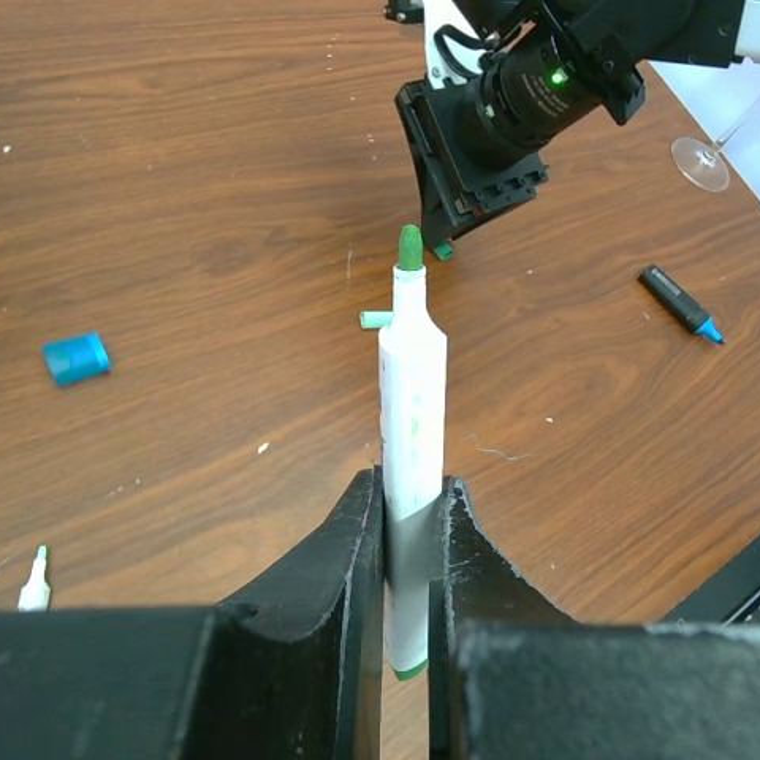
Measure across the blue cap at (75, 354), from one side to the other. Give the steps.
Real size ≈ 2.5 cm
Edges: (70, 338), (84, 379)
Size in pixels = √((84 - 70)² + (379 - 338)²) = 43 px
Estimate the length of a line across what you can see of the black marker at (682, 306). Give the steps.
Real size ≈ 9.7 cm
Edges: (645, 269), (719, 343)
Size in pixels = √((719 - 645)² + (343 - 269)²) = 105 px
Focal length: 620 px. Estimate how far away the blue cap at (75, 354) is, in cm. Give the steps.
Depth = focal length × real size / size in pixels = 620 × 2.5 / 43 = 36.0 cm
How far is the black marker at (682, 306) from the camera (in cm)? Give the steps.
Depth = focal length × real size / size in pixels = 620 × 9.7 / 105 = 57.3 cm
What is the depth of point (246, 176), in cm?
47.5
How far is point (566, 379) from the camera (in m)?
0.498
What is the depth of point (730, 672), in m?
0.033
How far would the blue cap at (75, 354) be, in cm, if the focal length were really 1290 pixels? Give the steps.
Depth = focal length × real size / size in pixels = 1290 × 2.5 / 43 = 75.0 cm
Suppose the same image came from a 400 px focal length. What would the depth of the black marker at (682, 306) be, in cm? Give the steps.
Depth = focal length × real size / size in pixels = 400 × 9.7 / 105 = 37.0 cm
